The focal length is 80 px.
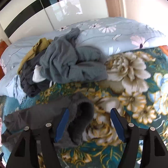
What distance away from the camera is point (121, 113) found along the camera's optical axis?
213mm

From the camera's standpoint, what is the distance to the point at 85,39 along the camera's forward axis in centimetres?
37.9

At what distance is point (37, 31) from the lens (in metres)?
1.00

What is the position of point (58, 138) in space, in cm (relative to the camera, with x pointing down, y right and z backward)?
(5.2, -2.6, -6.1)

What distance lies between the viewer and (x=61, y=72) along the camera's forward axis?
28.9cm

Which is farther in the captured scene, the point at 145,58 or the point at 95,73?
the point at 145,58

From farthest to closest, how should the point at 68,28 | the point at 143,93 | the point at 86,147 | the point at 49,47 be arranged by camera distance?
the point at 68,28 → the point at 49,47 → the point at 143,93 → the point at 86,147

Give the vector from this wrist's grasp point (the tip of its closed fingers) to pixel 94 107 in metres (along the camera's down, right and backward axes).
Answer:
(0.032, 0.023, -0.123)

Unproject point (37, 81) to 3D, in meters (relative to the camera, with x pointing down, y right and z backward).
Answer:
(-0.016, -0.217, -0.322)

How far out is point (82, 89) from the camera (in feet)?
0.99

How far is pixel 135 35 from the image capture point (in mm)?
322

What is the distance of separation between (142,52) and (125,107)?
12.83 inches

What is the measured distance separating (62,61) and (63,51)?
0.143 ft

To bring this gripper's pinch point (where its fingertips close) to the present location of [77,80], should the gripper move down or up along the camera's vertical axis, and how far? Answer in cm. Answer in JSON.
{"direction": "up", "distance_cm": 5.6}

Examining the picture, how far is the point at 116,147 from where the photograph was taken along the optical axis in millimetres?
158

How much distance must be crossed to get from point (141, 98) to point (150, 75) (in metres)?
0.12

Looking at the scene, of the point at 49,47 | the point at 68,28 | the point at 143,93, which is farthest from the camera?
the point at 68,28

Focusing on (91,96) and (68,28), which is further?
(68,28)

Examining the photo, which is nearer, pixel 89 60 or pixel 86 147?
pixel 86 147

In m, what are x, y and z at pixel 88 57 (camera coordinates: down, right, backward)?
(-0.101, 0.016, -0.298)

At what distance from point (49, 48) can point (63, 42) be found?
66mm

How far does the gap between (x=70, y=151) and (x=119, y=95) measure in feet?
0.82

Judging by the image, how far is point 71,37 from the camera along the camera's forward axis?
0.39m

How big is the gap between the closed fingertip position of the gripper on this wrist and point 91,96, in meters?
0.15

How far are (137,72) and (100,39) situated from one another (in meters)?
0.24

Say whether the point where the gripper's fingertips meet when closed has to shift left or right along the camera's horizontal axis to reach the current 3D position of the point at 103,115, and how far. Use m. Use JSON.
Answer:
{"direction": "right", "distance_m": 0.049}

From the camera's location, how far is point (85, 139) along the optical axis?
198 mm
